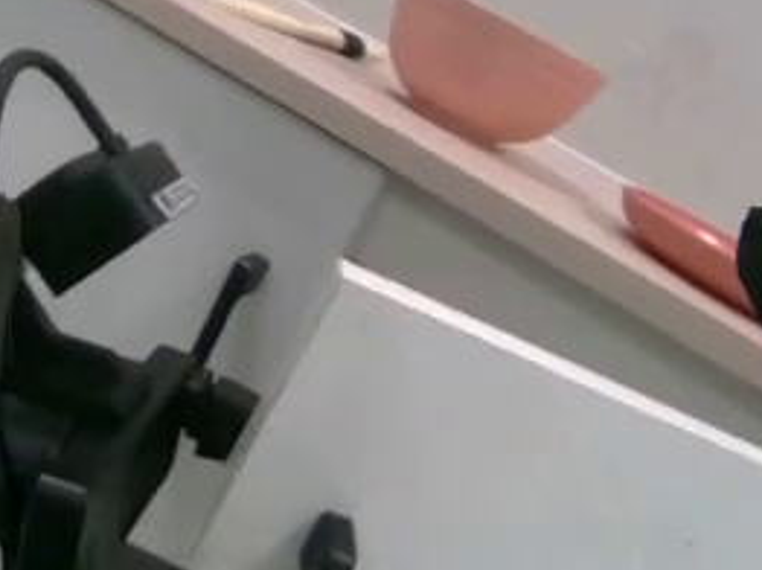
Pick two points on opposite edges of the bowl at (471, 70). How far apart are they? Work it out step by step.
True size ≈ 12.4 cm
Opposite edges: (390, 27), (564, 121)
Size in the image = √((564 - 390)² + (121 - 27)²) = 198 px
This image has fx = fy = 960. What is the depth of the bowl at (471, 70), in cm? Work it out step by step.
Depth = focal length × true size / size in the image = 960 × 12.4 / 198 = 60.1 cm
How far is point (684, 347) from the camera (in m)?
0.442
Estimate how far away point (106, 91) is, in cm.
55.2
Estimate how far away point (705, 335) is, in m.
0.438
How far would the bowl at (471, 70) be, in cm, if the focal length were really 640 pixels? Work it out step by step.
Depth = focal length × true size / size in the image = 640 × 12.4 / 198 = 40.1 cm
